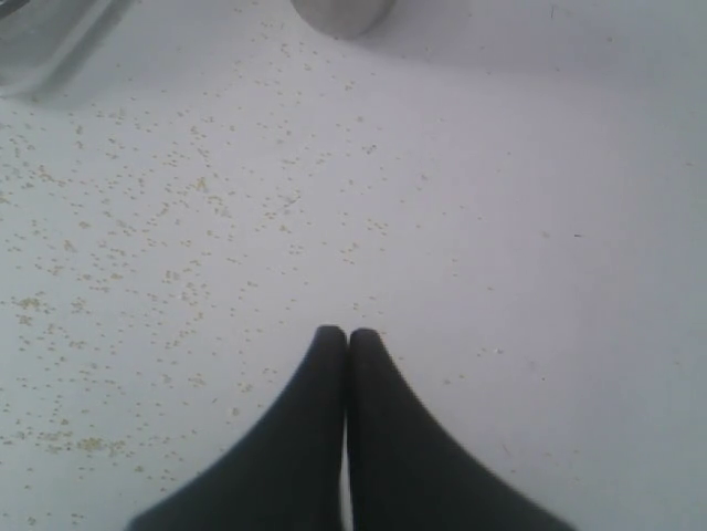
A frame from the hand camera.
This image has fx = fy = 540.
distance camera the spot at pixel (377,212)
357 millimeters
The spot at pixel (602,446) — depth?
328 millimeters
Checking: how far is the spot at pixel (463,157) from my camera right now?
367 millimeters
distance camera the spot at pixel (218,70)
373 millimeters
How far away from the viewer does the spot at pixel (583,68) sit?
386 millimeters
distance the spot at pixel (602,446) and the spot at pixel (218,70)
342 millimeters
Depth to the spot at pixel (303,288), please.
344 millimeters
